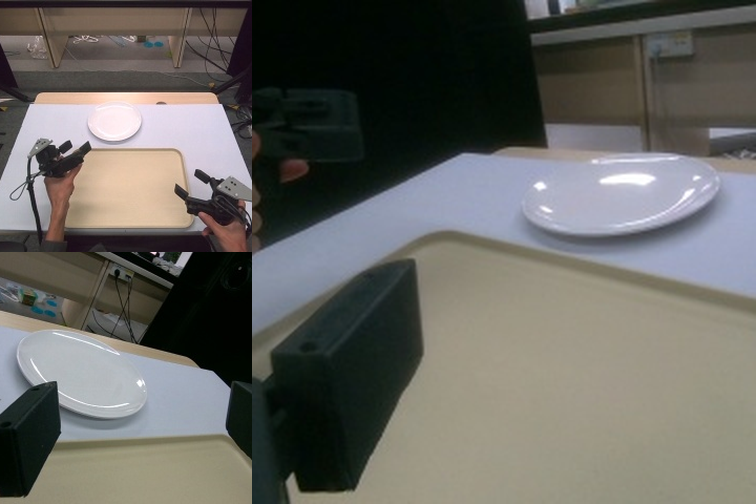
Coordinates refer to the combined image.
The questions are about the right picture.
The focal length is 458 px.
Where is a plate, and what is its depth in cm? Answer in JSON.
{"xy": [618, 194], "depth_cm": 46.1}
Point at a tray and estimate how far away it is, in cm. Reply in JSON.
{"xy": [578, 366], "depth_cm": 28.2}
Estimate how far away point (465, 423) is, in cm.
25.9
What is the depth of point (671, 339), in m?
0.29
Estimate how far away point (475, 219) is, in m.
0.48
